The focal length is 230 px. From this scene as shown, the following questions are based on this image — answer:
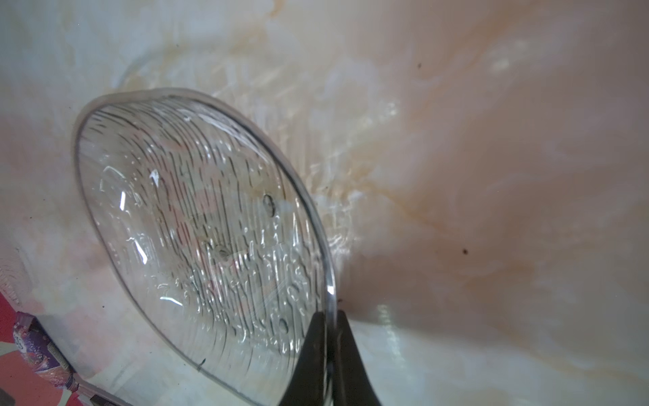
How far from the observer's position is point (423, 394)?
0.097 meters

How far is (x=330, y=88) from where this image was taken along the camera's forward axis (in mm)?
67

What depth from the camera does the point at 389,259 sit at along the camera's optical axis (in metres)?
0.079

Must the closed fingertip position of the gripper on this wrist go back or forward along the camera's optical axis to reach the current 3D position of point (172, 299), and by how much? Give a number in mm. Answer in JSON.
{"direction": "forward", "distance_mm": 69}

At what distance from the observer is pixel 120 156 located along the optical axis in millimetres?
124

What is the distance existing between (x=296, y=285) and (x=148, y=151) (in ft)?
0.314

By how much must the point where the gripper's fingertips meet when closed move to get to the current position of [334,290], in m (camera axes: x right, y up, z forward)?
(0.004, 0.012, 0.001)

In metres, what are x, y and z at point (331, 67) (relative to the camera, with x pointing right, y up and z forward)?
(0.001, 0.034, 0.065)

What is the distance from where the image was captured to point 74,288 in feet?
0.847

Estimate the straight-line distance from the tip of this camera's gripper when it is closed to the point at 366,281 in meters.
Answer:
0.026

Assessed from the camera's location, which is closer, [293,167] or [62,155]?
[293,167]

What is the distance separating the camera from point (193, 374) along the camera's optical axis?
20.1cm

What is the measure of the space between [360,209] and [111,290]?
264mm

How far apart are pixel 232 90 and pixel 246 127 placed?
1.3 centimetres

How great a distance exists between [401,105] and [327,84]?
0.074 feet

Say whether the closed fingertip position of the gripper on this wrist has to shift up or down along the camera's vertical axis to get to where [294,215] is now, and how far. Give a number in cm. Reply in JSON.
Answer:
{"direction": "up", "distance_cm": 4.3}

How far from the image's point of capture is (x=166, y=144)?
105mm

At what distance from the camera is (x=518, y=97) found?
52 millimetres

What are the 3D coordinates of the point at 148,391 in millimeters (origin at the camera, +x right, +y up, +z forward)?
(-230, -236, 289)

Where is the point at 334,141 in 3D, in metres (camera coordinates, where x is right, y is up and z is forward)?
(0.002, 0.016, 0.073)

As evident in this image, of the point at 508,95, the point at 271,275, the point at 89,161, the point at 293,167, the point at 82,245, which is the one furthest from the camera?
the point at 82,245

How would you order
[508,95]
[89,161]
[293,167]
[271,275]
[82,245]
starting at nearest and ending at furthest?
1. [508,95]
2. [293,167]
3. [271,275]
4. [89,161]
5. [82,245]

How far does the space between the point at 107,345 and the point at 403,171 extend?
42.2 cm

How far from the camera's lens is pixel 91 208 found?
16.4cm

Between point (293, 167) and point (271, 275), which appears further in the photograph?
point (271, 275)

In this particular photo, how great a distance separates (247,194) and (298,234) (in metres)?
0.027

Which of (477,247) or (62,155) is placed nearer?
(477,247)
